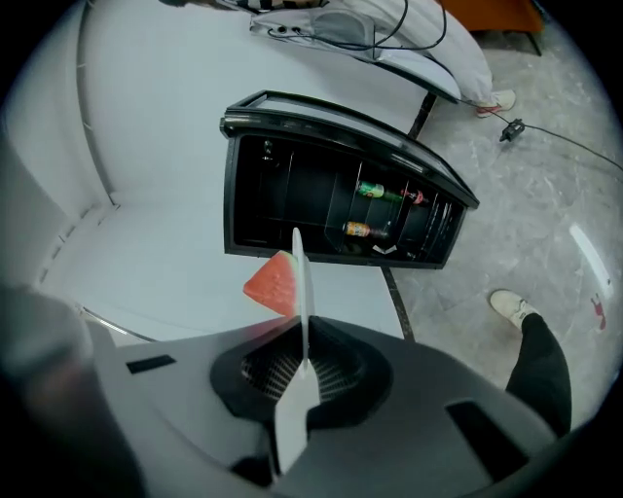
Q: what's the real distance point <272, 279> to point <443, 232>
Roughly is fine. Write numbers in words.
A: eighty-three centimetres
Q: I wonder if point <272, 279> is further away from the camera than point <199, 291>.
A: no
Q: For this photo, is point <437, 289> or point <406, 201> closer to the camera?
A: point <406, 201>
